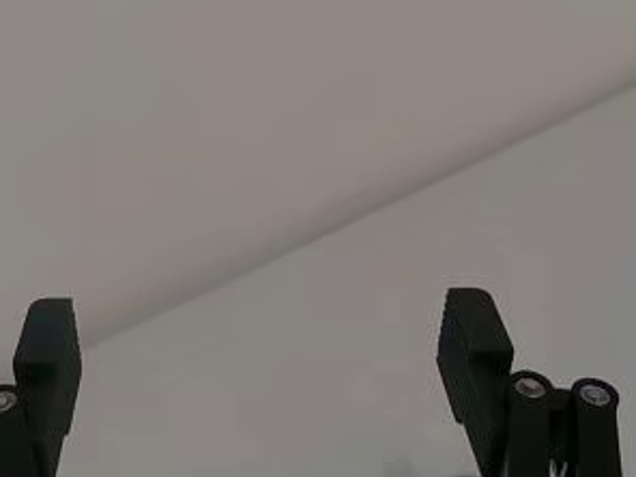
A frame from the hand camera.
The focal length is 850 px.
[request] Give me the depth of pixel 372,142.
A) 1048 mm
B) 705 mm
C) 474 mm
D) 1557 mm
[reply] C
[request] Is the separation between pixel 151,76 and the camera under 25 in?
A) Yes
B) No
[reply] A
